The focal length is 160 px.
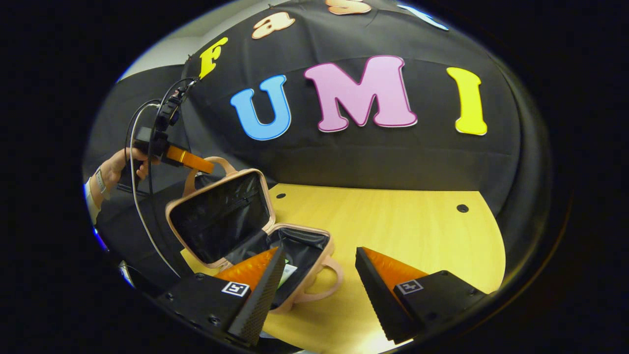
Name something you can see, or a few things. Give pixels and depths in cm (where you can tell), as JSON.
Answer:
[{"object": "wooden table", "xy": [392, 221], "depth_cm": 48.9}, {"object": "cable", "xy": [135, 196]}]

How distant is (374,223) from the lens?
19.94 inches

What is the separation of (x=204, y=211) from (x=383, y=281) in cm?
39.5

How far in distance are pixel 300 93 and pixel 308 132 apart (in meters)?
0.184

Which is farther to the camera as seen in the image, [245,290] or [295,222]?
[295,222]

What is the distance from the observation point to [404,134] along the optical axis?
0.472 metres

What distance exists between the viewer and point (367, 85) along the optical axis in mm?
413

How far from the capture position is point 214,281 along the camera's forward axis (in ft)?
0.202

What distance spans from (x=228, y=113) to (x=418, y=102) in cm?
79.7

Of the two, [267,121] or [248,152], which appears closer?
[267,121]

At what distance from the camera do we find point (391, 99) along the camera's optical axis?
41.2cm

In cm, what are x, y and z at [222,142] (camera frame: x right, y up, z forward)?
(-50.2, 23.4, 71.4)

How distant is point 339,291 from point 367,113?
2.025 feet

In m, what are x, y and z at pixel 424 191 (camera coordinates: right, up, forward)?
(0.491, -0.053, 0.584)

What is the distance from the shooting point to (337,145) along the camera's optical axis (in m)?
0.604

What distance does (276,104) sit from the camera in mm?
548

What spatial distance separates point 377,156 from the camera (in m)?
0.573

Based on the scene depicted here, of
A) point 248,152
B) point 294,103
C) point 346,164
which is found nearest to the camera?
point 294,103
